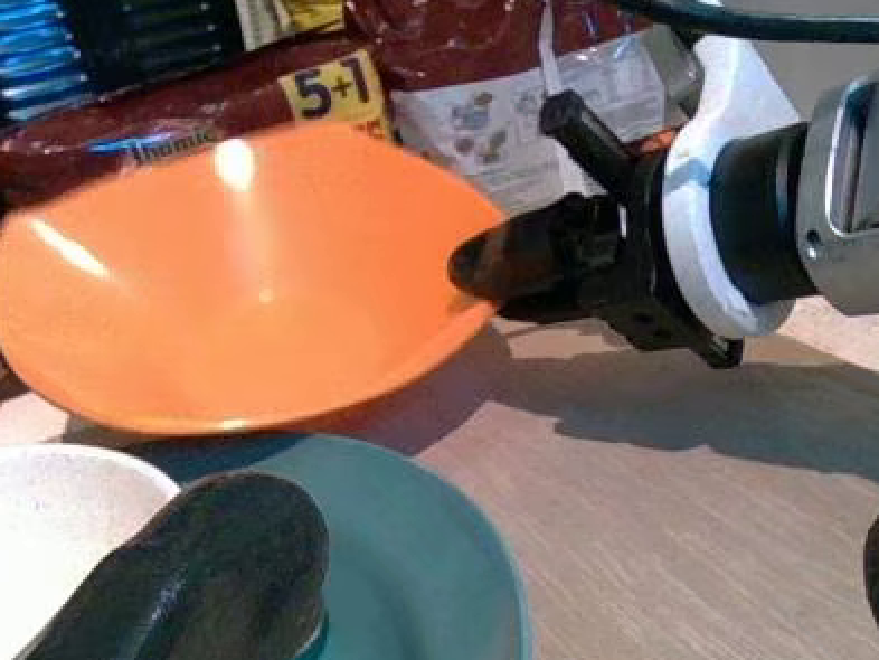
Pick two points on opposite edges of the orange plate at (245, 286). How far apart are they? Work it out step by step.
True size ≈ 18.9 cm
Endpoints: (11, 359), (496, 209)
Apparent size = √((496 - 11)² + (359 - 209)²) = 508 px
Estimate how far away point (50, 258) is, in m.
0.369
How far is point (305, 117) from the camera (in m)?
0.427
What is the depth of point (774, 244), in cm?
23.0
